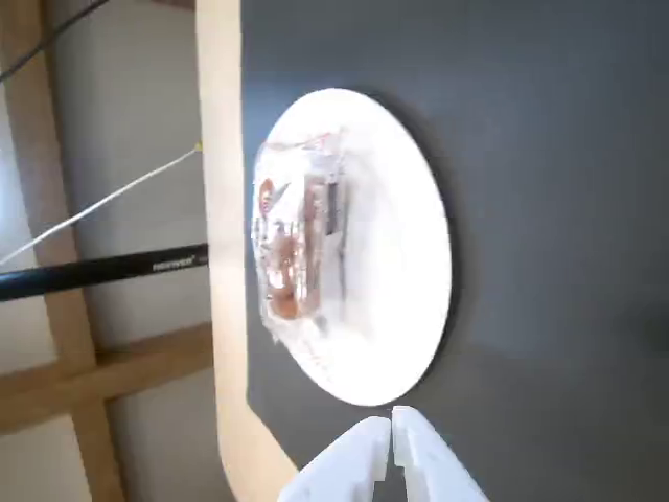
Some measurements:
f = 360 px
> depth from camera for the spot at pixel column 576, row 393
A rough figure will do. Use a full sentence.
The distance between the lens and the spot at pixel column 576, row 393 is 6 inches.
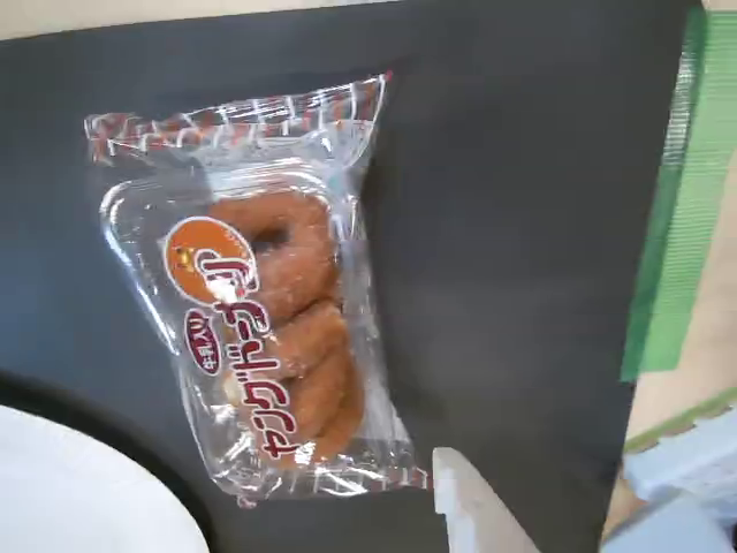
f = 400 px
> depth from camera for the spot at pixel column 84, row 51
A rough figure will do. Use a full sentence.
The distance between the lens and the spot at pixel column 84, row 51 is 4 inches.
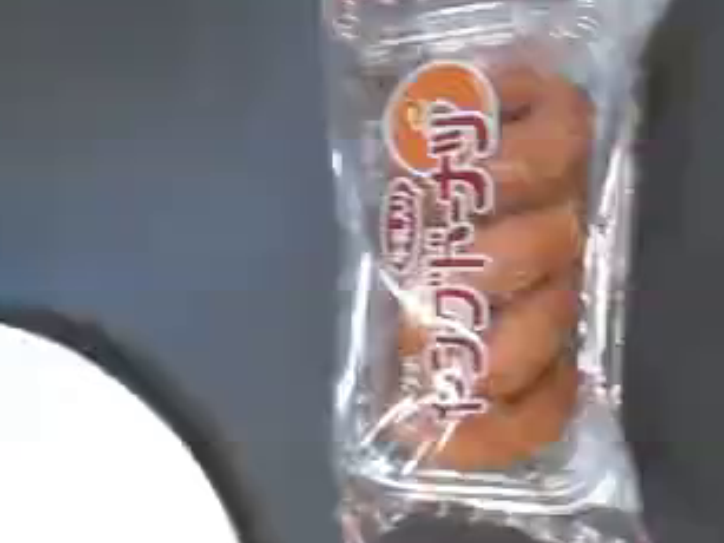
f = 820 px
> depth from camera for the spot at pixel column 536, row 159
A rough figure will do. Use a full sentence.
The distance between the lens and the spot at pixel column 536, row 159 is 8 inches.
